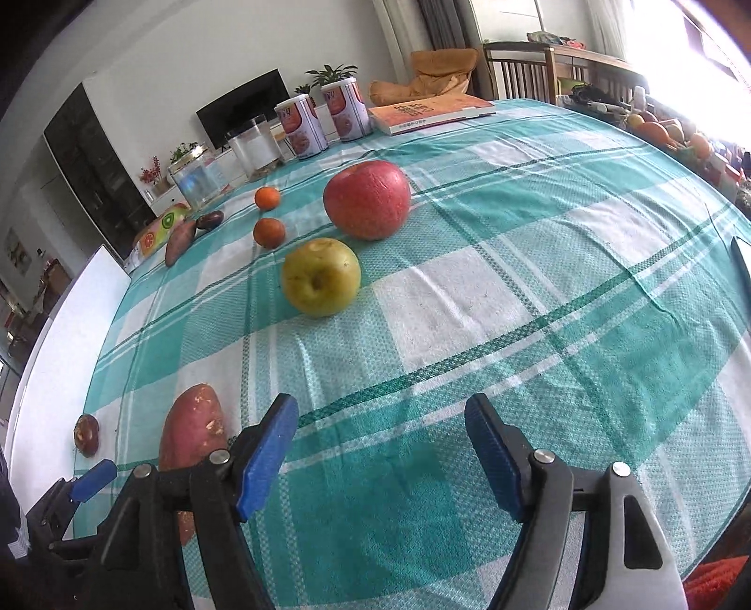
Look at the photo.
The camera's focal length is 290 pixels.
### The yellow-green apple located at <322, 277>: how wide?
A) 4.1 inches
B) 1.9 inches
B) 1.9 inches

### What distance is there between the red apple located at <367, 200> and the yellow-green apple located at <322, 277>?
A) 2.8 inches
B) 5.2 inches
A) 2.8 inches

### What's the range from the camera to the yellow-green apple located at <322, 277>?
A) 3.8 inches
B) 6.3 inches
B) 6.3 inches

